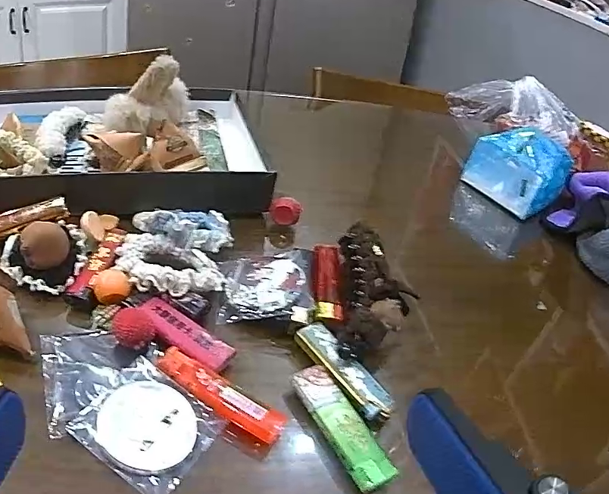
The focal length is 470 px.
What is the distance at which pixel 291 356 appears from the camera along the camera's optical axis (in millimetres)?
292

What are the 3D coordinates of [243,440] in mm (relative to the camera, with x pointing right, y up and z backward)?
(-30, -106, -238)

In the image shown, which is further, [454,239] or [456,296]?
[454,239]

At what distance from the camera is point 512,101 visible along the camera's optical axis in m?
0.725

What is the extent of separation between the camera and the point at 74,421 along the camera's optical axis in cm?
21.4

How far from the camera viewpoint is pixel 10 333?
0.228m

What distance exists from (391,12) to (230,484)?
1.475 meters

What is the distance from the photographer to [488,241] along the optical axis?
18.05 inches

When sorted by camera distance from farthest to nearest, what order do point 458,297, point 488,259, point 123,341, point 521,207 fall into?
point 521,207
point 488,259
point 458,297
point 123,341

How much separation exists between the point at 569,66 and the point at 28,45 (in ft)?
6.031

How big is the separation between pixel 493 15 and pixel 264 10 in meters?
0.677

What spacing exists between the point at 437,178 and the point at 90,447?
1.561ft

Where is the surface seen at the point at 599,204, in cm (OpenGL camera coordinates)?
(34.6, 4.8, -46.0)

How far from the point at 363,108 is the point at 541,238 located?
13.43 inches

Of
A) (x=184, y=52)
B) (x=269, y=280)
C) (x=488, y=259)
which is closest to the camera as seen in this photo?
(x=269, y=280)

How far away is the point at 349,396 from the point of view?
265 mm

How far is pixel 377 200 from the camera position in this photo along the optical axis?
47.3cm

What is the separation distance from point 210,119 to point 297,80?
1.005 meters

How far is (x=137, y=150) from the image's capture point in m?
0.375

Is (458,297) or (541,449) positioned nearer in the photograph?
(541,449)

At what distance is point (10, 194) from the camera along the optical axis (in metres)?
0.321

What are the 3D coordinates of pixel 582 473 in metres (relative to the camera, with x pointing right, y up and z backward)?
(0.202, -0.151, -0.254)

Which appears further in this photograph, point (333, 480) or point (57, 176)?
point (57, 176)
